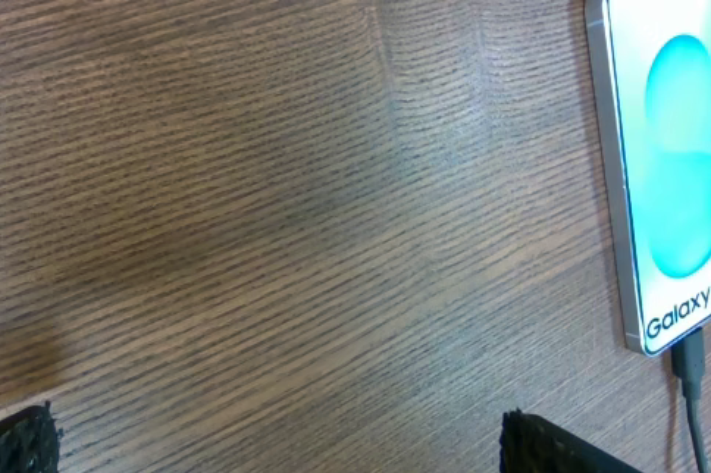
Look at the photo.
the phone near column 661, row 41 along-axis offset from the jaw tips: 11.6 cm
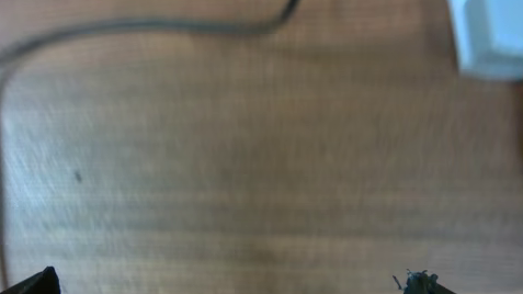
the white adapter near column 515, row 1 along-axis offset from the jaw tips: 8.4 cm
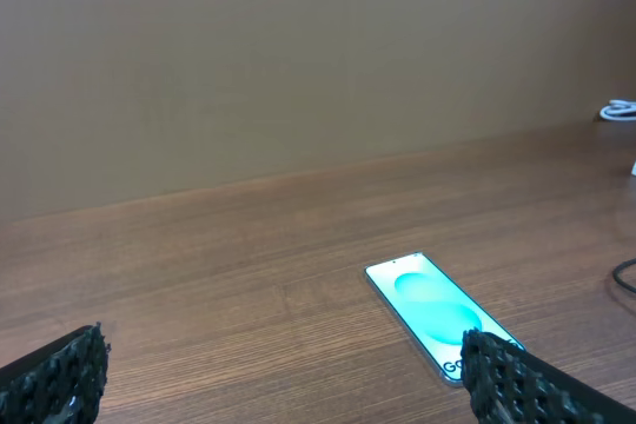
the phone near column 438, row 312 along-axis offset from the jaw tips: 18.8 cm
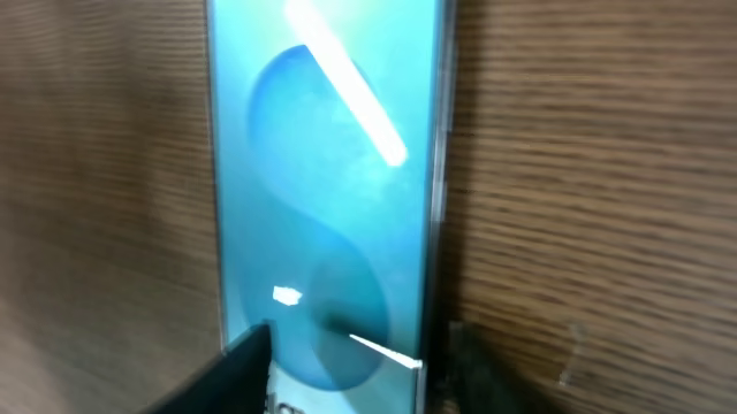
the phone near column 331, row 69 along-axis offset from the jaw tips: 2.0 cm
